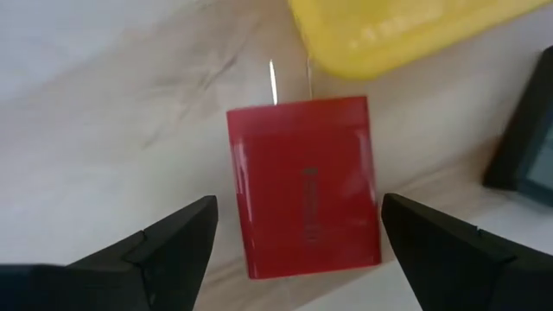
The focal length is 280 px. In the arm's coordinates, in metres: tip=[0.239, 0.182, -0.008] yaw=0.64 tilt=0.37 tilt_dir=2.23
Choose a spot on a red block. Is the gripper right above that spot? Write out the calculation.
Red block: at (302, 186)
Spot straight below the gripper: (304, 206)
Offset right in the picture ≈ -0.002 m
Offset up in the picture ≈ 0.010 m
Picture right, in the arm's axes = (cos(yaw), sin(yaw)) = (cos(0.64), sin(0.64)) = (0.802, 0.597)
Picture up, in the arm's axes = (-sin(yaw), cos(yaw)) = (-0.597, 0.802)
Move = offset right × picture right + offset up × picture up = -0.002 × (0.802, 0.597) + 0.010 × (-0.597, 0.802) = (-0.008, 0.007) m
New position = tip + move = (0.239, 0.182) + (-0.008, 0.007) = (0.231, 0.189) m
Distance to move = √((-0.008)² + 0.007²) = 0.011 m
Lined up (within 0.02 m)? 0.011 < 0.02, so yes
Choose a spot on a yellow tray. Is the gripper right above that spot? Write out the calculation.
Yellow tray: at (405, 31)
Spot straight below the gripper: (304, 206)
Offset right in the picture ≈ 0.018 m
Offset up in the picture ≈ 0.045 m
Picture right, in the arm's axes = (cos(yaw), sin(yaw)) = (cos(0.64), sin(0.64)) = (0.802, 0.597)
Picture up, in the arm's axes = (-sin(yaw), cos(yaw)) = (-0.597, 0.802)
Move = offset right × picture right + offset up × picture up = 0.018 × (0.802, 0.597) + 0.045 × (-0.597, 0.802) = (-0.012, 0.047) m
New position = tip + move = (0.239, 0.182) + (-0.012, 0.047) = (0.227, 0.229) m
Distance to move = √((-0.012)² + 0.047²) = 0.049 m
Lined up (within 0.02 m)? 0.049 ≥ 0.02, so no
